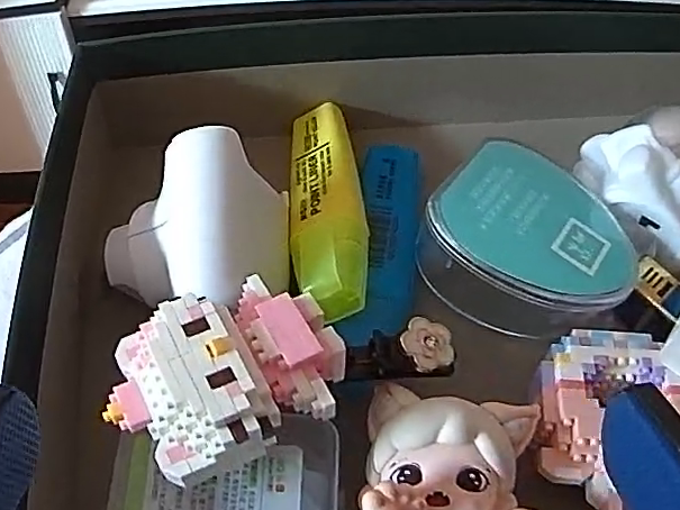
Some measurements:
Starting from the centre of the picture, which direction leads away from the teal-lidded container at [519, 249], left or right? Left.
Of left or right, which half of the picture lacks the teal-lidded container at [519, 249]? Left.
